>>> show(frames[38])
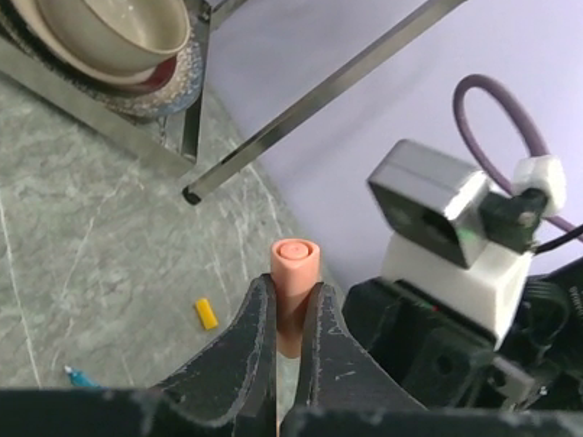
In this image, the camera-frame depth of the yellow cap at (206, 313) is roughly 0.555 m.
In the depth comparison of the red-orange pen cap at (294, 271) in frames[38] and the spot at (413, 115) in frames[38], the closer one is the red-orange pen cap at (294, 271) in frames[38].
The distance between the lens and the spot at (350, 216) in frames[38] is 0.841 m.
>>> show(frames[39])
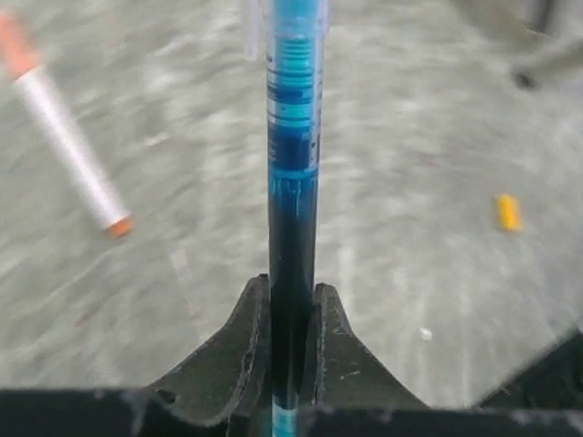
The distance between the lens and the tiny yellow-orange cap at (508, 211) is 0.499 m.
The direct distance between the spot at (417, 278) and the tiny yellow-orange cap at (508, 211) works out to 0.129 m.
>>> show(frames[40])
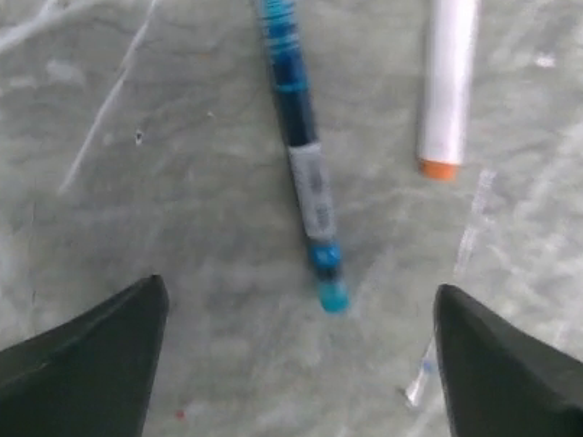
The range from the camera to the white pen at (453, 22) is 0.170 m.
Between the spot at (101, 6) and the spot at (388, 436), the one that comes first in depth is the spot at (101, 6).
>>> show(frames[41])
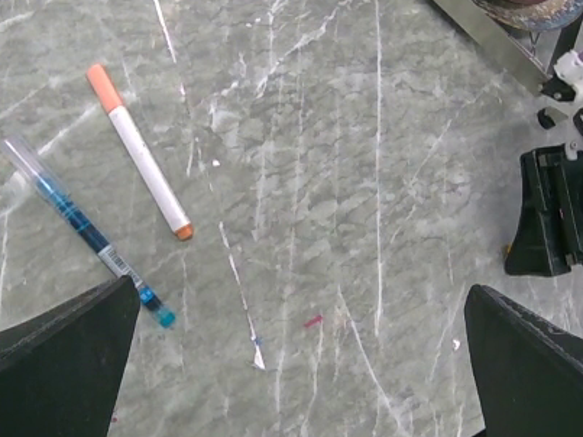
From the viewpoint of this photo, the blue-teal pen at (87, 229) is 0.339 m away.
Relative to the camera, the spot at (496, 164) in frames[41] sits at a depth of 0.544 m.
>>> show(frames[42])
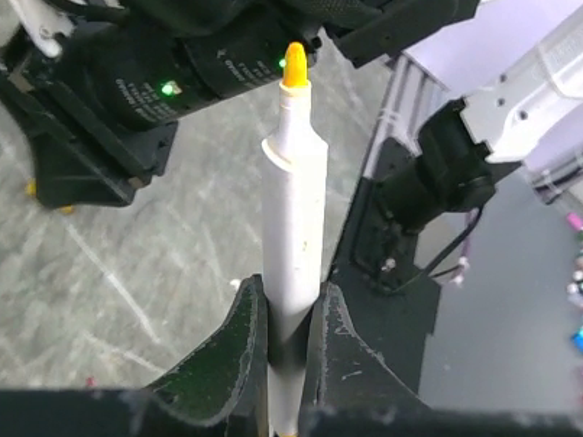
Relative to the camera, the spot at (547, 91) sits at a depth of 0.422 m.
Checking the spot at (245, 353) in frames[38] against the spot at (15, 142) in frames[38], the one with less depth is the spot at (245, 353) in frames[38].
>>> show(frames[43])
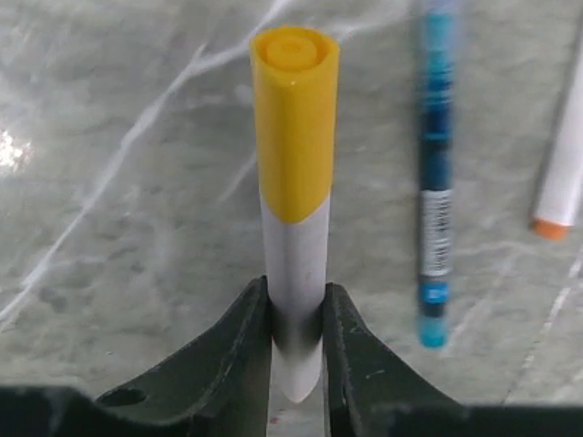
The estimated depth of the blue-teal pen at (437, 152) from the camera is 0.171 m.
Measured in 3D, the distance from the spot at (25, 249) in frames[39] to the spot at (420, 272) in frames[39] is 0.277 m.
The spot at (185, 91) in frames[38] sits 0.650 m from the camera.
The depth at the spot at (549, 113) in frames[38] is 0.705 m.
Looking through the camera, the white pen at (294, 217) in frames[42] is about 0.108 m away.
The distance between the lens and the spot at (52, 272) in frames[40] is 0.157 m.
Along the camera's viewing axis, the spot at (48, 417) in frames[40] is 0.088 m out.
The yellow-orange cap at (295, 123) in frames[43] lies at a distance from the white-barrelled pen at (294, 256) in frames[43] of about 0.035 m.
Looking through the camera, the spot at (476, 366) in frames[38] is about 0.190 m away.
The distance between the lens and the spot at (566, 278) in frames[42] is 0.752 m.
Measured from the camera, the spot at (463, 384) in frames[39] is 0.444 m away.
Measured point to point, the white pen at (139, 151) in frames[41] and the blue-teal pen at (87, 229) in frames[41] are 0.061 m apart.
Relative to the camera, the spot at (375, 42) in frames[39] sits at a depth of 0.444 m.
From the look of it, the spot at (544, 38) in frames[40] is 0.196 m from the camera.
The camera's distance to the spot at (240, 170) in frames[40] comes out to 0.168 m.
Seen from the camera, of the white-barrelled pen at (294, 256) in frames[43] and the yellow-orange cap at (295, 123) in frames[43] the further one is the white-barrelled pen.
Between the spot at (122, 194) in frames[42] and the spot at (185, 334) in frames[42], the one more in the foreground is the spot at (122, 194) in frames[42].
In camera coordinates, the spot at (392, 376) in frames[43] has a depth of 0.084 m.
